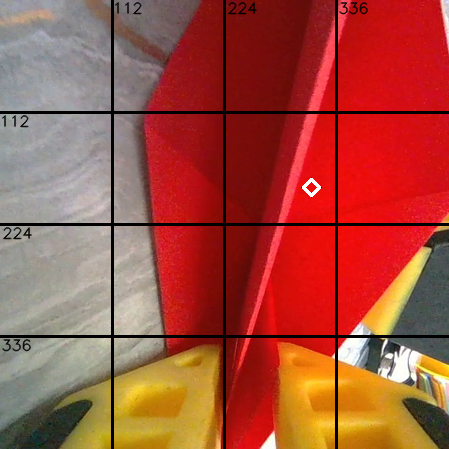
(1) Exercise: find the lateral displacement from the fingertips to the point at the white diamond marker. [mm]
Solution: My estimate is 14 millimeters right.
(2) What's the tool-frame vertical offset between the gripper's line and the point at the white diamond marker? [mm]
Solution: Go 45 millimeters up.
